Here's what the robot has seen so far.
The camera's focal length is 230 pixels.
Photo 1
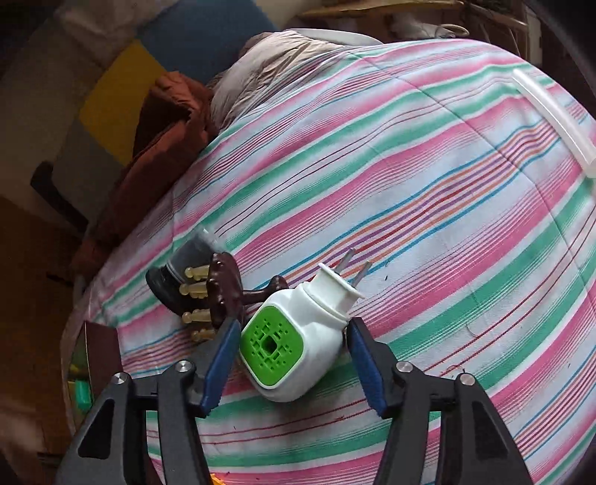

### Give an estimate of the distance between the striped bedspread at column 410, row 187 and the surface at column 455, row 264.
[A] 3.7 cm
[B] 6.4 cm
[B]

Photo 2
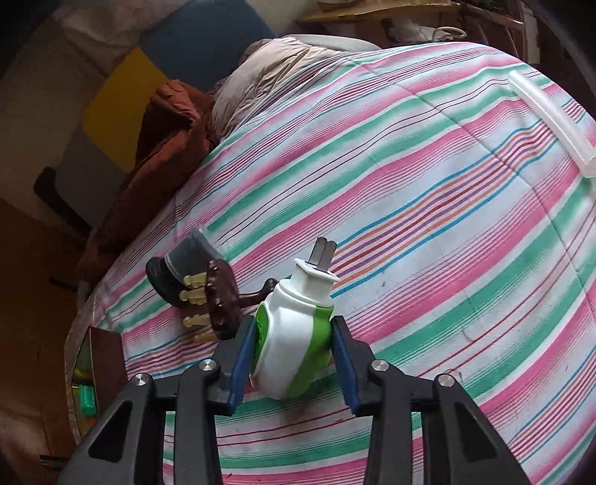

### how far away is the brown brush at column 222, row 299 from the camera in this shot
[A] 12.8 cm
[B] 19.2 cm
[A]

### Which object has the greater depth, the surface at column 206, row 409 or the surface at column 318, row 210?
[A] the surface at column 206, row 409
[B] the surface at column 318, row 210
[B]

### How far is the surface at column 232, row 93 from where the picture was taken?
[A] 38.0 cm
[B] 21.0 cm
[A]

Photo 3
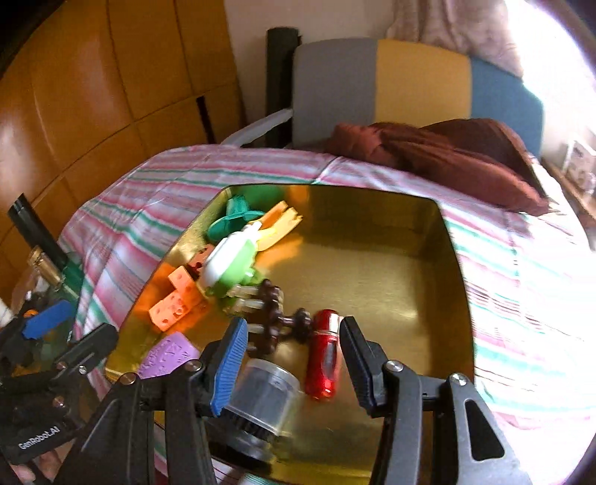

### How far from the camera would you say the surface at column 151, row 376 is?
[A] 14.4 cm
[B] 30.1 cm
[A]

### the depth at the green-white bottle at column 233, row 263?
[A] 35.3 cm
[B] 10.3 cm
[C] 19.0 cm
[C]

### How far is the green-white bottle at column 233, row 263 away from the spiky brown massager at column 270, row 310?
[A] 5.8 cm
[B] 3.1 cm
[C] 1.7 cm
[A]

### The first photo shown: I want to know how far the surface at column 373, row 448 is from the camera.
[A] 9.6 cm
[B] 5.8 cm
[A]

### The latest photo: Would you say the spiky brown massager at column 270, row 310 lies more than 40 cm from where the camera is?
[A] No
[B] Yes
[A]

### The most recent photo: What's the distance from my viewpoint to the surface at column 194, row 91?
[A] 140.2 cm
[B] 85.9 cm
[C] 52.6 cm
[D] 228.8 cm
[B]

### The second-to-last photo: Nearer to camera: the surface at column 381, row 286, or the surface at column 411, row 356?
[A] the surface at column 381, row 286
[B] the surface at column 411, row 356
[B]

